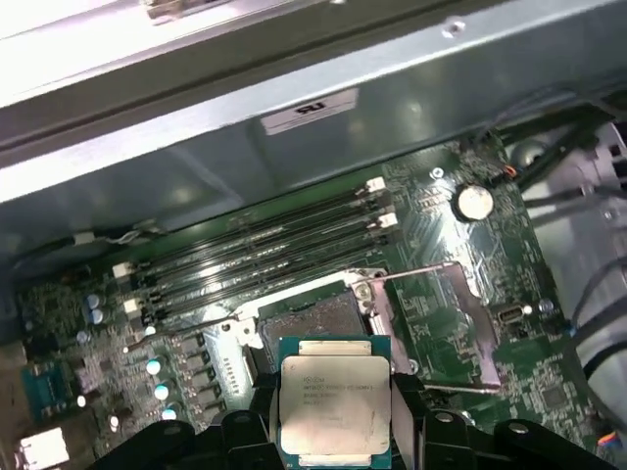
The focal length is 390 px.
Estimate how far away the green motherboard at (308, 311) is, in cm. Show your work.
Actual size ≈ 30.7 cm
Endpoints: (28, 332), (554, 293)
Apparent size = sqrt((554 - 28)^2 + (332 - 293)^2) = 527 px
Distance = focal length * actual size / apparent size = 390 * 30.7 / 527 = 22.7 cm
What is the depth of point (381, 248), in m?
0.229
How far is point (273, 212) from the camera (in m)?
0.229
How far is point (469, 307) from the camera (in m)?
0.227
